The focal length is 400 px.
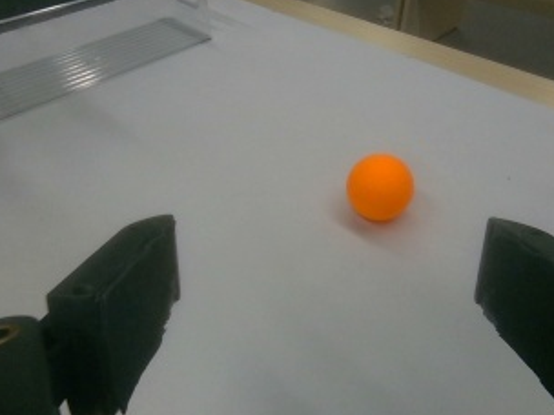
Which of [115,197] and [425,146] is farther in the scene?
[425,146]

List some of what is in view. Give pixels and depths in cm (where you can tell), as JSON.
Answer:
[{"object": "clear tray", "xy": [70, 60]}, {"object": "ball", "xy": [379, 188], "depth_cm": 22.7}]

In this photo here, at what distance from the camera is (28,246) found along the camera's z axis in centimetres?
24.8

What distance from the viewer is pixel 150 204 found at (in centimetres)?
27.0

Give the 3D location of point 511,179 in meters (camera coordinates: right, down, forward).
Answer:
(0.167, -0.020, 0.275)

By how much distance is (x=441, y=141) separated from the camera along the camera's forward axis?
0.309m

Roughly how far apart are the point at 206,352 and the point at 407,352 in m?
0.099

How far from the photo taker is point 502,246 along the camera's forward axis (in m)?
0.085

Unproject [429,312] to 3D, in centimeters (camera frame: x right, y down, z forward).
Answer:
(8.1, 5.6, 20.7)

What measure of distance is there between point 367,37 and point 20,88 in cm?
38.6

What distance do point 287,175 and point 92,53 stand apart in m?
0.235

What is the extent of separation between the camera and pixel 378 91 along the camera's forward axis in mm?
362

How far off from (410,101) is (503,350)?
231 millimetres

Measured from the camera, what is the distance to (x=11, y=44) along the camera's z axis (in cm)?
32.7

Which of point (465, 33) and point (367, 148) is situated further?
point (465, 33)

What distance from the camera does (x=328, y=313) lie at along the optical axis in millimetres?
209

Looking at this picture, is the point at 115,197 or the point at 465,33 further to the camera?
the point at 465,33

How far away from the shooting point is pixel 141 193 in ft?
0.910
